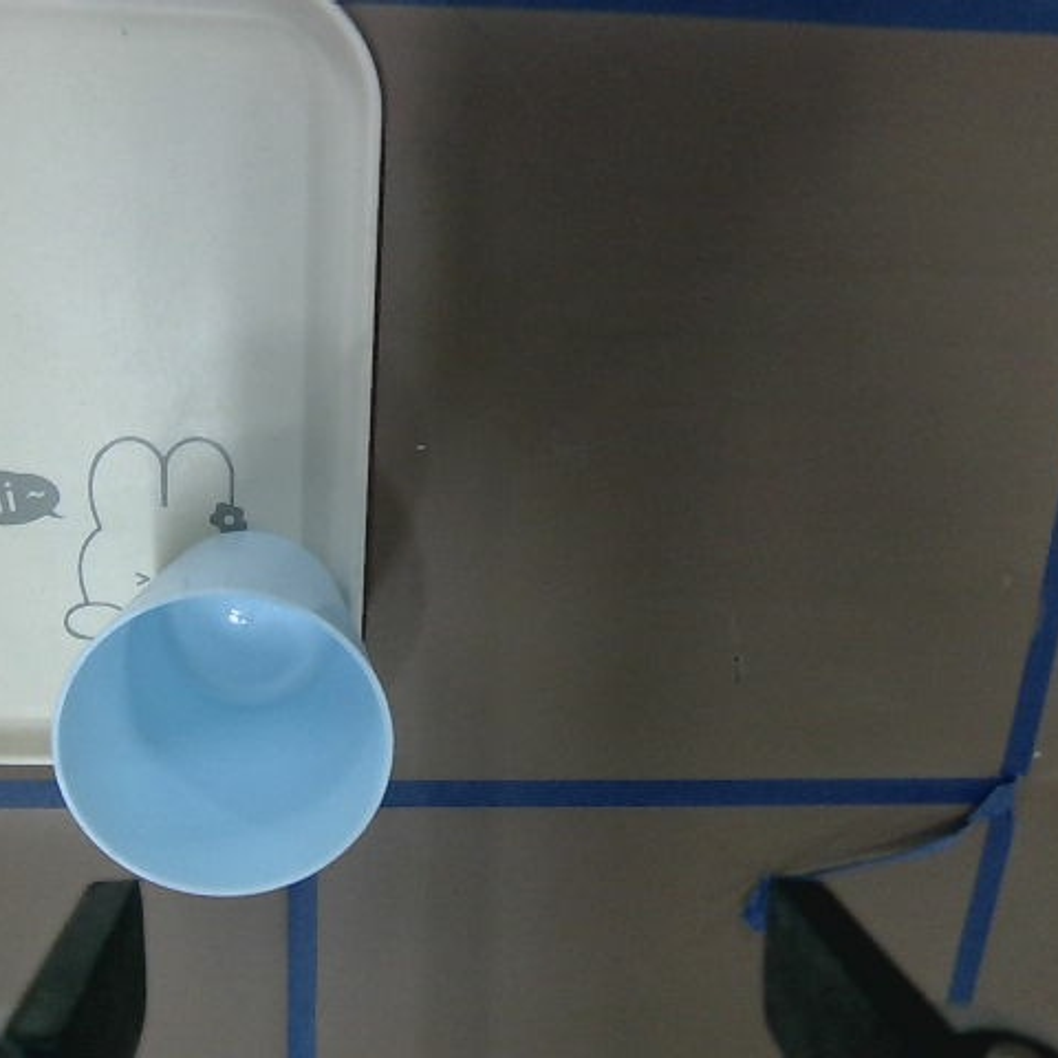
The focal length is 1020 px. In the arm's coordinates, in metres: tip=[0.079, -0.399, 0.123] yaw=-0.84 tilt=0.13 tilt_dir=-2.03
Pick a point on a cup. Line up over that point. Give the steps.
Cup: pixel (225, 732)
Where the gripper would land: (403, 602)
Error right in the image ≈ -0.054 m
Error up in the image ≈ -0.030 m
Image right, in the arm's axes = (cos(yaw), sin(yaw)) = (cos(-0.84), sin(-0.84)) = (0.667, -0.745)
Image up, in the arm's axes = (-sin(yaw), cos(yaw)) = (0.745, 0.667)
Move = error right * image right + error up * image up = -0.054 * (0.667, -0.745) + (-0.030) * (0.745, 0.667) = (-0.058, 0.020) m
Target = tip + move = (0.079, -0.399) + (-0.058, 0.020) = (0.021, -0.379) m
Distance to move = sqrt((-0.058)^2 + 0.020^2) = 0.061 m
Lined up before the move (within 0.02 m)? 0.061 >= 0.02, so no
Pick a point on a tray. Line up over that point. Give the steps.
Tray: pixel (78, 351)
Where the gripper would land: (403, 602)
Error right in the image ≈ -0.090 m
Error up in the image ≈ 0.079 m
Image right, in the arm's axes = (cos(yaw), sin(yaw)) = (cos(-0.84), sin(-0.84)) = (0.667, -0.745)
Image up, in the arm's axes = (-sin(yaw), cos(yaw)) = (0.745, 0.667)
Move = error right * image right + error up * image up = -0.090 * (0.667, -0.745) + 0.079 * (0.745, 0.667) = (-0.001, 0.120) m
Target = tip + move = (0.079, -0.399) + (-0.001, 0.120) = (0.078, -0.279) m
Distance to move = sqrt((-0.001)^2 + 0.120^2) = 0.120 m
Lined up before the move (within 0.02 m)? 0.120 >= 0.02, so no
